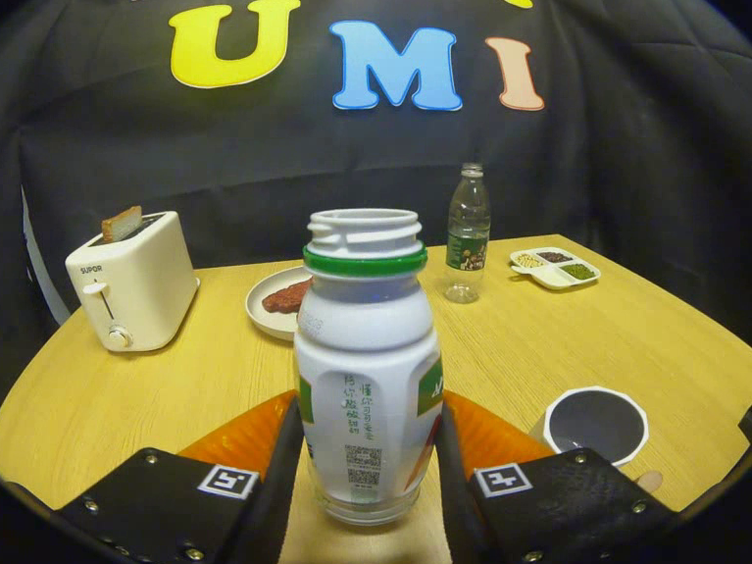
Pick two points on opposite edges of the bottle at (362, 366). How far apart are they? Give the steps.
Actual size ≈ 4.6 cm
Endpoints: (298, 374), (440, 358)
Size in the image = √((440 − 298)² + (374 − 358)²) = 143 px
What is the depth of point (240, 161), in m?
0.615
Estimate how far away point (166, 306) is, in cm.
37.4
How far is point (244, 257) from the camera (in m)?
0.695
